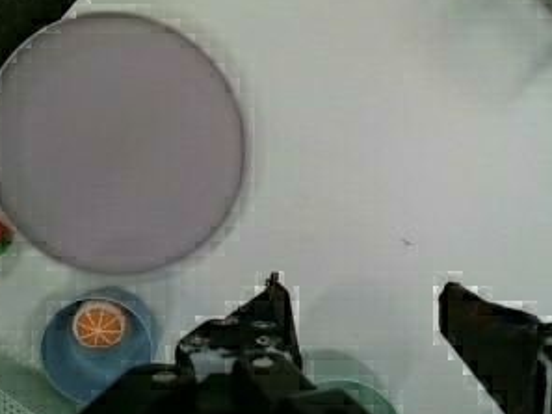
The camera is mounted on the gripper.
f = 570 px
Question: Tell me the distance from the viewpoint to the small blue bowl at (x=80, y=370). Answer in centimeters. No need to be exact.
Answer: 48 centimeters.

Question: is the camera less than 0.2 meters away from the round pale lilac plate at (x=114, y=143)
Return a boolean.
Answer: False

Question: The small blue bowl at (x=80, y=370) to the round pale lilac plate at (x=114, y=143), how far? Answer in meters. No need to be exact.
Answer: 0.19 meters.

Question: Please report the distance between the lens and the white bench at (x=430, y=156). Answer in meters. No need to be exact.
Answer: 0.51 meters.

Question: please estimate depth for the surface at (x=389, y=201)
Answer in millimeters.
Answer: 509 millimeters.

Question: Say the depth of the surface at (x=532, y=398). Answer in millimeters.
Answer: 128 millimeters.

